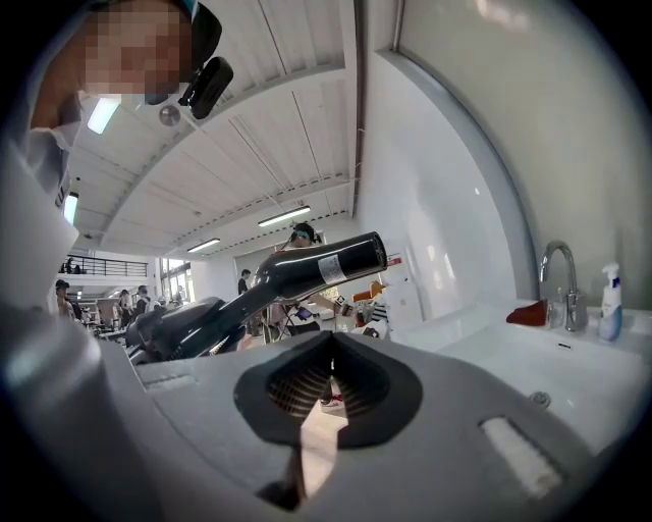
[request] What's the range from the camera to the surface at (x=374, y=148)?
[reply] Somewhere near 5.7 ft.
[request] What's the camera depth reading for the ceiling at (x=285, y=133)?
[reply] Roughly 5.9 ft.
